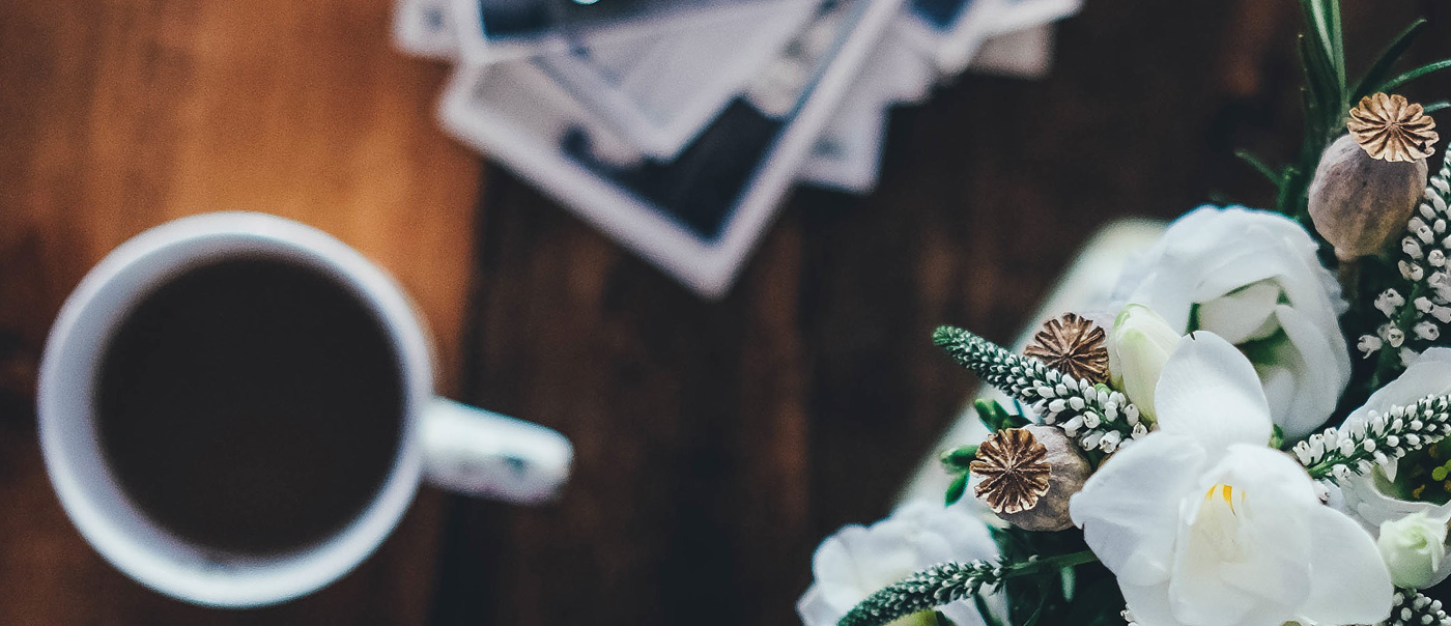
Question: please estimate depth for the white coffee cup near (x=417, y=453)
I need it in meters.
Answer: It's roughly 0.255 m from the lens.

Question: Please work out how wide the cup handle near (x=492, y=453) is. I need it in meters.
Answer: 0.017 m

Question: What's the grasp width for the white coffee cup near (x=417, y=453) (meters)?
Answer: Just about 0.081 m.

